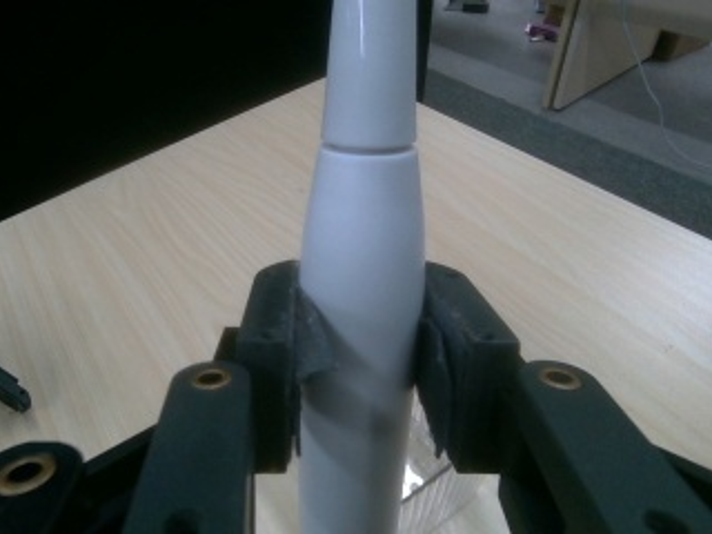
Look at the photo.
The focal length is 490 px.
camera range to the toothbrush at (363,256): 82 mm
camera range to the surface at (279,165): 523 mm
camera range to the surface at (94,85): 567 mm
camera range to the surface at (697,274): 393 mm
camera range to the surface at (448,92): 1826 mm
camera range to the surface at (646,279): 391 mm
